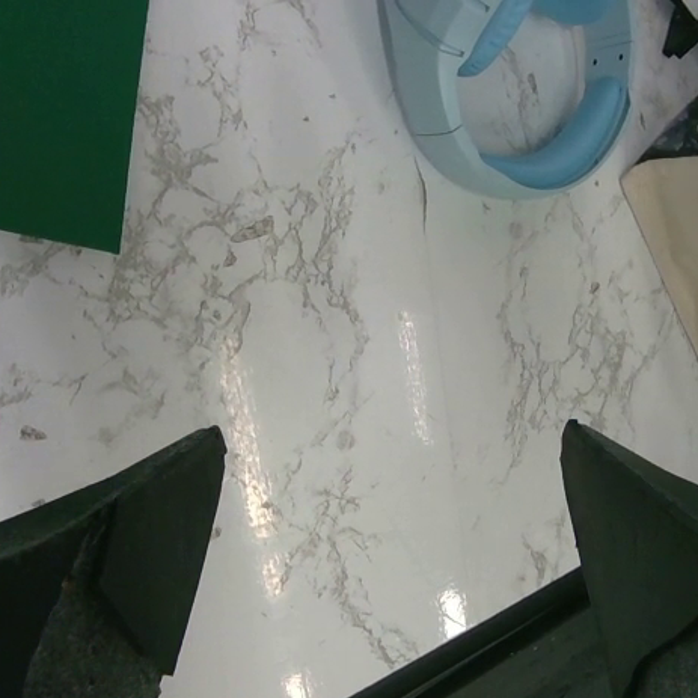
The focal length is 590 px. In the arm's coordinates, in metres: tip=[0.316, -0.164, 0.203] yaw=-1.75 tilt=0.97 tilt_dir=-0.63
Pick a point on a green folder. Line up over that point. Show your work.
Green folder: at (20, 86)
Where the gripper would land: (199, 386)
Gap right in the image ≈ -0.078 m
Gap up in the image ≈ 0.132 m
Image right, in the arm's axes = (cos(yaw), sin(yaw)) = (cos(-1.75), sin(-1.75)) = (-0.178, -0.984)
Image up, in the arm's axes = (-sin(yaw), cos(yaw)) = (0.984, -0.178)
Move = gap right · image right + gap up · image up = -0.078 · (-0.178, -0.984) + 0.132 · (0.984, -0.178) = (0.144, 0.053) m
New position = tip + move = (0.316, -0.164) + (0.144, 0.053) = (0.460, -0.111) m
Distance to move = √(0.144² + 0.053²) = 0.153 m
Already lined up (within 0.02 m)? 0.153 ≥ 0.02, so no
